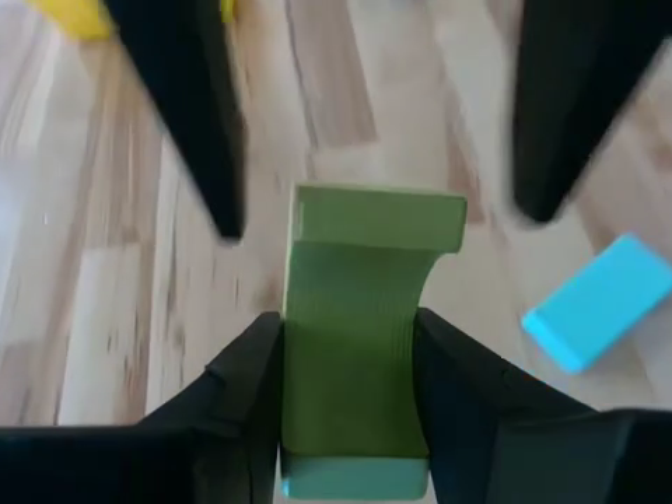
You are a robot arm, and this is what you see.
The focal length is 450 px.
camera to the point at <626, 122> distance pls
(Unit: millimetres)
257 mm

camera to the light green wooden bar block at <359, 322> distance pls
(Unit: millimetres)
90 mm

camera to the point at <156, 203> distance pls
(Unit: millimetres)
260 mm

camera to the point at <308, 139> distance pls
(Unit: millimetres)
272 mm

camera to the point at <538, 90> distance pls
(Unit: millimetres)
75 mm

